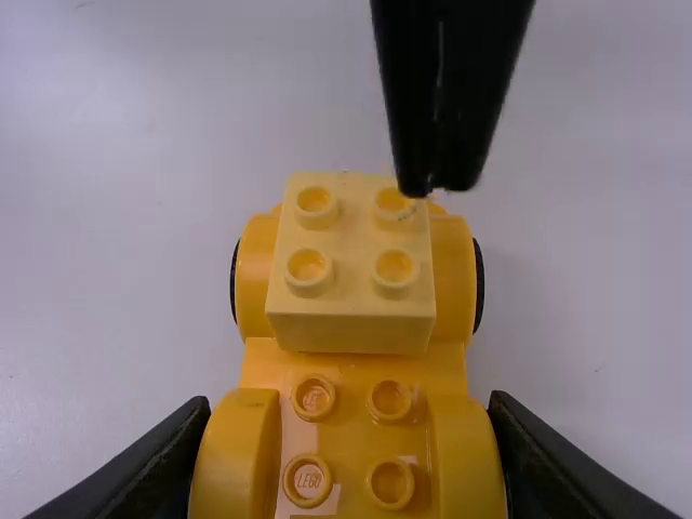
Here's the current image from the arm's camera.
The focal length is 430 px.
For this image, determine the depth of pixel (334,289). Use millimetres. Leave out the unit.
86

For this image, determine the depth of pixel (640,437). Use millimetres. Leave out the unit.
103

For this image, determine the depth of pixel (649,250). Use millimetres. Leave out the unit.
130

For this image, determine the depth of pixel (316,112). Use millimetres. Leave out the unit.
170

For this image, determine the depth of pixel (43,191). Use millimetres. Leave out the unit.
155

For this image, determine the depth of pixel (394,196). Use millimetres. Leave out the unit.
93

